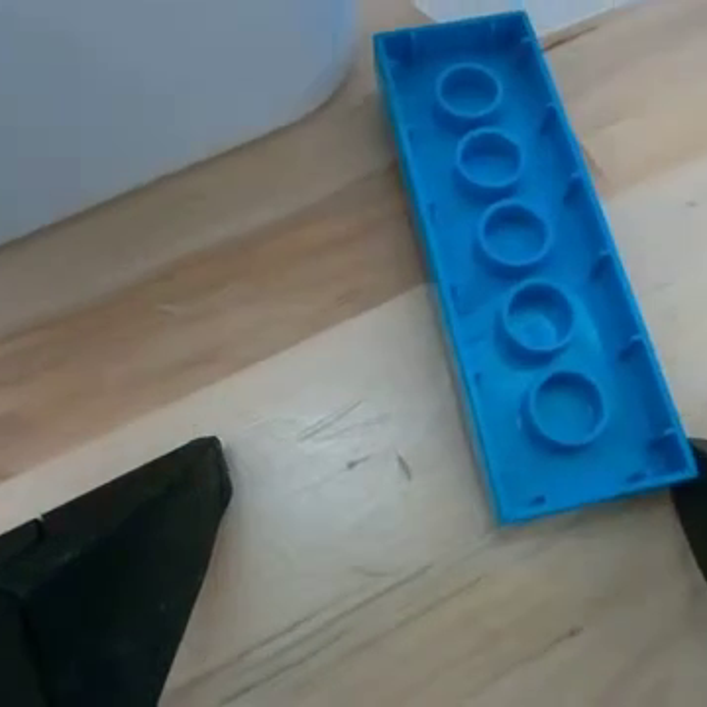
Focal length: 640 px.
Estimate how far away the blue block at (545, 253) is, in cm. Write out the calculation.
Physical size ≈ 3.0 cm
Edge pixels: (432, 286), (611, 234)
Size in the image = sqrt((611 - 432)^2 + (286 - 234)^2) = 186 px
Distance = focal length * physical size / size in the image = 640 * 3.0 / 186 = 10.3 cm
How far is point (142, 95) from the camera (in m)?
0.10
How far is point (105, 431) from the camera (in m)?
0.10
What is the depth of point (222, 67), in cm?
10.3
